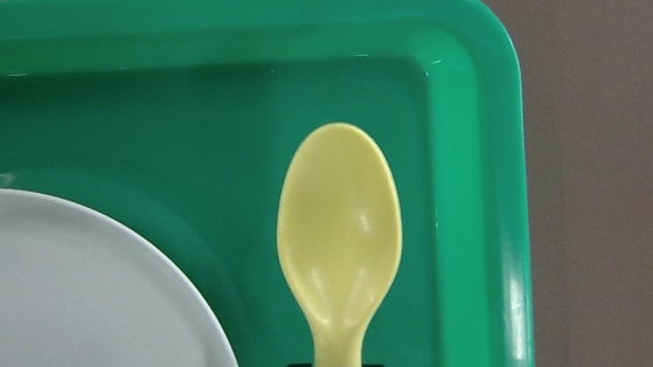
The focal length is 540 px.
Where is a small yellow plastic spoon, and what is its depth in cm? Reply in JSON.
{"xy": [338, 219], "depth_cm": 15.2}
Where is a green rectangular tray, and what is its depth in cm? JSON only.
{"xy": [159, 109], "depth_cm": 21.4}
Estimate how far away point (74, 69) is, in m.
0.211
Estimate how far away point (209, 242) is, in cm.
21.5
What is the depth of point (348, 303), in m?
0.145
